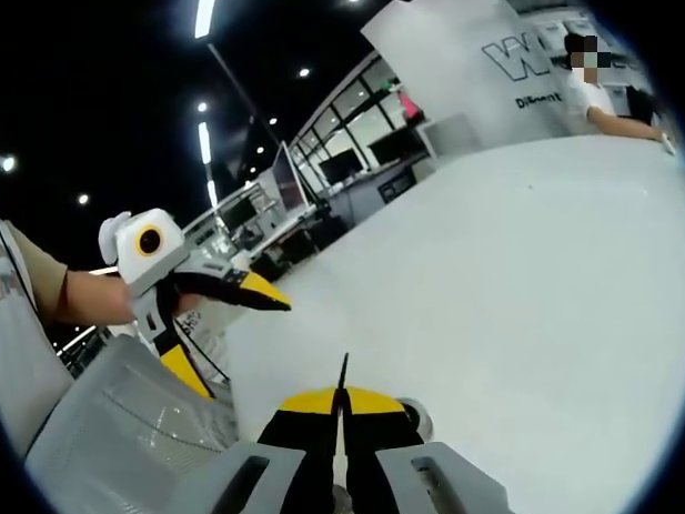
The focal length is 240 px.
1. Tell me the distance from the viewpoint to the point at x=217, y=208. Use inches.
170.1 inches
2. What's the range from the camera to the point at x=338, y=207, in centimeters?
235.2 centimeters
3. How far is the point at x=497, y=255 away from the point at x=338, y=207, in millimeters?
2183 millimeters
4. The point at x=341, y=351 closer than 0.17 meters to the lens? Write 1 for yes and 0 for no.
0
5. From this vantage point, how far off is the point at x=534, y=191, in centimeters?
31.6 centimeters
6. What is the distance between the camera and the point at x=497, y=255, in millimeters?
241 millimeters
